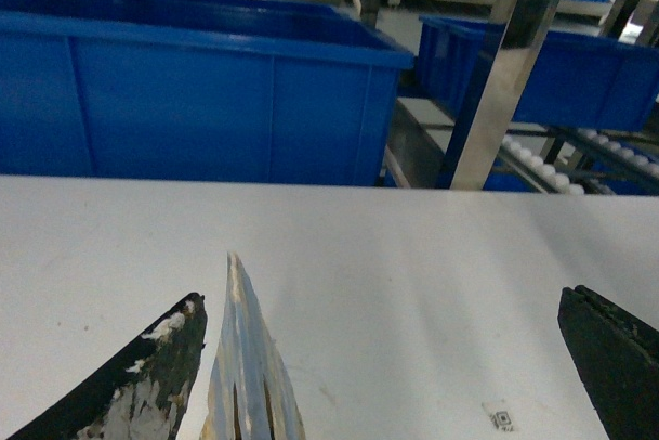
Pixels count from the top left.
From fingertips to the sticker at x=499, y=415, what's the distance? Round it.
I estimate 23 cm.

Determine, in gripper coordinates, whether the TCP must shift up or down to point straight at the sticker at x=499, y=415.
For pointing at the sticker at x=499, y=415, the required vertical shift in the end effector's frame is down.

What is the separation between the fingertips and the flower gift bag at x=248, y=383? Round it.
It measures 7 cm.

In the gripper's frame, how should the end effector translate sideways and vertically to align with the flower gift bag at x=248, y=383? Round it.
Shift 4 cm to the left and 5 cm down.

